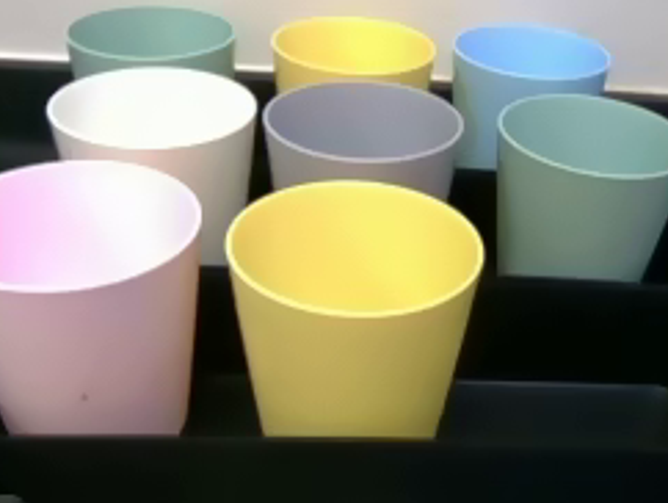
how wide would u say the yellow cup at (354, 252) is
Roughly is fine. 66 millimetres.
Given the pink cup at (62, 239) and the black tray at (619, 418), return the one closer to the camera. The pink cup.
